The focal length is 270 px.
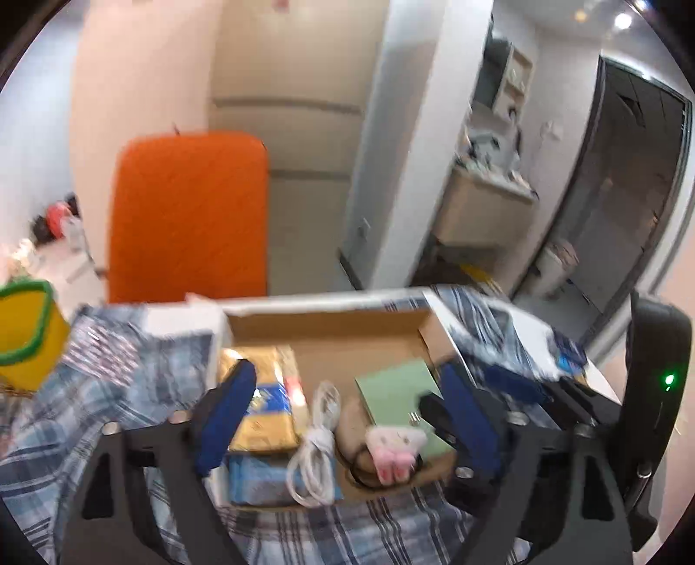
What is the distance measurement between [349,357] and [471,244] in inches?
55.59

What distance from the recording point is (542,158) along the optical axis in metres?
1.337

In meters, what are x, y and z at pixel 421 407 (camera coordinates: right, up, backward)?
(0.047, -0.072, -0.150)

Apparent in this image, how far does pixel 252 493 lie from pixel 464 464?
0.143 meters

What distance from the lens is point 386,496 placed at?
0.583 ft

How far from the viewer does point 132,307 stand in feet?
0.888

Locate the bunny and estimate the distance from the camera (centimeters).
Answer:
[393, 448], 17.0 centimeters

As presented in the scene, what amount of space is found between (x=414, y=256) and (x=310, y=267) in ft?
1.875

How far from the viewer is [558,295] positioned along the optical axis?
7.208 feet

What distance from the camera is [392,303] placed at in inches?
14.79

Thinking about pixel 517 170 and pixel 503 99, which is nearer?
pixel 503 99

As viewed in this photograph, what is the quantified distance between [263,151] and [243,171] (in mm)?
48

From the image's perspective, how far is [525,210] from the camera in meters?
1.383

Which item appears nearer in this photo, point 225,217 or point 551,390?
point 551,390

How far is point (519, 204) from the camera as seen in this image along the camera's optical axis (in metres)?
1.334

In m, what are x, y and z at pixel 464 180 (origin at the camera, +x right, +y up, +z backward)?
(0.572, 0.527, -1.119)

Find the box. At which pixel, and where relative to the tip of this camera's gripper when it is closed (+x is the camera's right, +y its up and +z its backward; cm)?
(330, 335), offset (-1.7, -1.5, -16.4)

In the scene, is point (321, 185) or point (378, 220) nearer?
point (321, 185)

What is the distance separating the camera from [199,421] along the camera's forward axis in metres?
0.067
